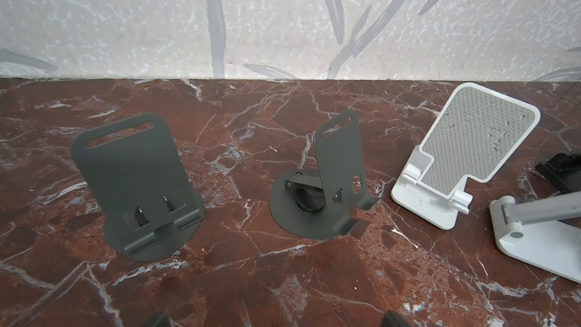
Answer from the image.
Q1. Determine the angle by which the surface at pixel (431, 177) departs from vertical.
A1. 18 deg

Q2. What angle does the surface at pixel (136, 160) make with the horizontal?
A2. 64 deg

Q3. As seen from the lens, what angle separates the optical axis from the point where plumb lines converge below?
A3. 46 deg

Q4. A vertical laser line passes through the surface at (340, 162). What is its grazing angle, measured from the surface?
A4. 31 deg

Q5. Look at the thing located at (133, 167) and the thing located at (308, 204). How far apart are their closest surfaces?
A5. 6.7 centimeters

